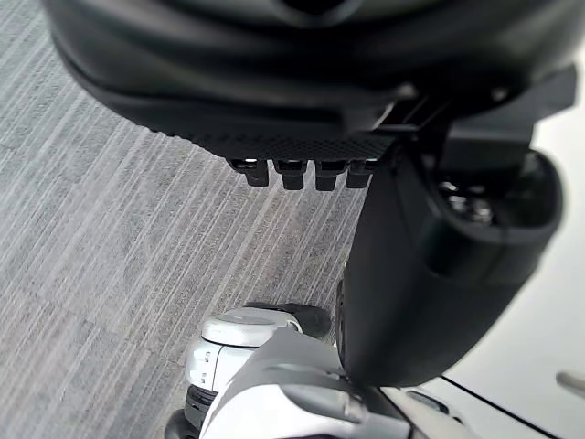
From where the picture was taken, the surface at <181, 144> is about 24 inches away.
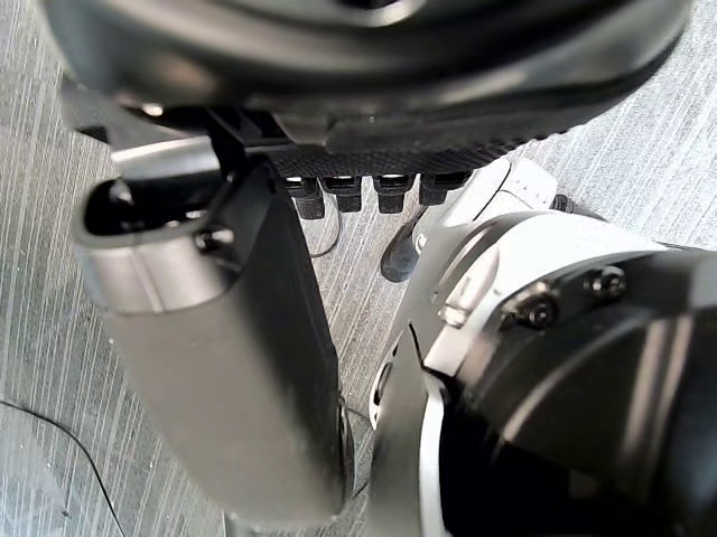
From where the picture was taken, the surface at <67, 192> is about 27 inches away.
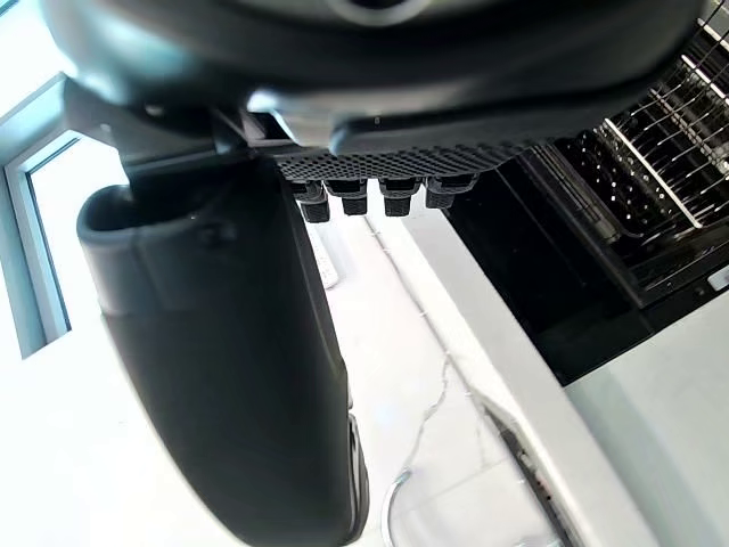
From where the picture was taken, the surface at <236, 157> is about 2 inches away.
